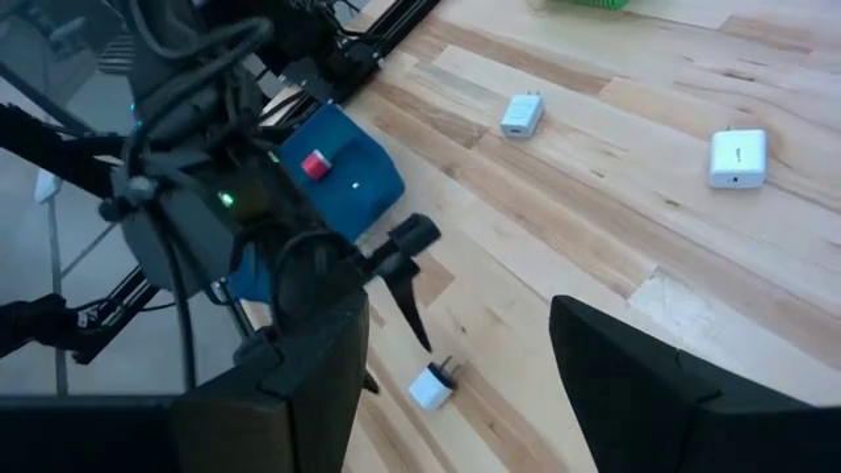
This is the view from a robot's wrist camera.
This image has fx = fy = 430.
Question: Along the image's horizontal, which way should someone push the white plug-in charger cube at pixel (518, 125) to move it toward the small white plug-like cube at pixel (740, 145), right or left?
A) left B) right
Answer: B

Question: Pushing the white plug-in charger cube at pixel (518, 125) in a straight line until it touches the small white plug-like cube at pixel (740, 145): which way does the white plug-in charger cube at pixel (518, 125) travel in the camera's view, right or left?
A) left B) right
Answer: B

